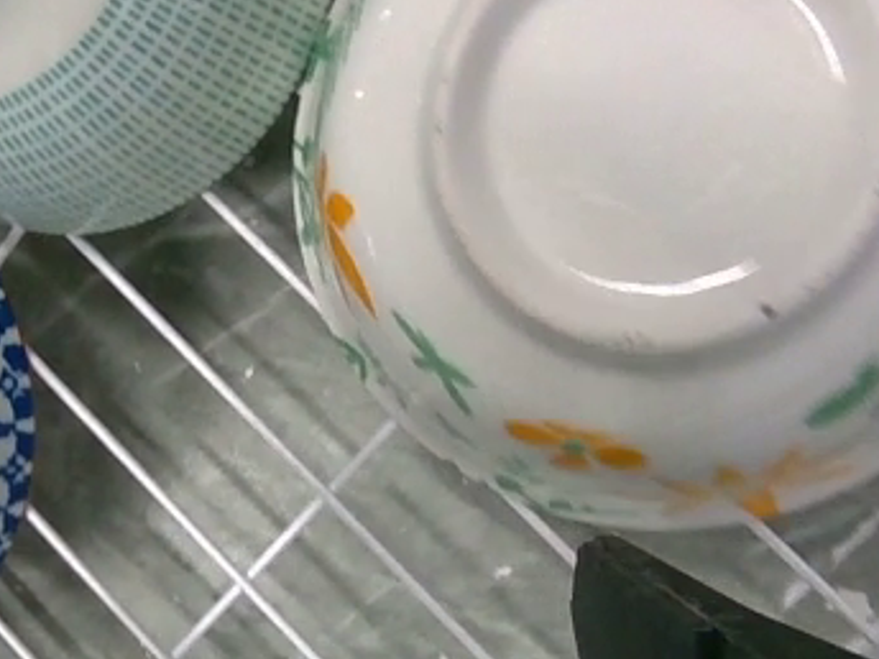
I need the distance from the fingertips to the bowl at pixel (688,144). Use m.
0.076
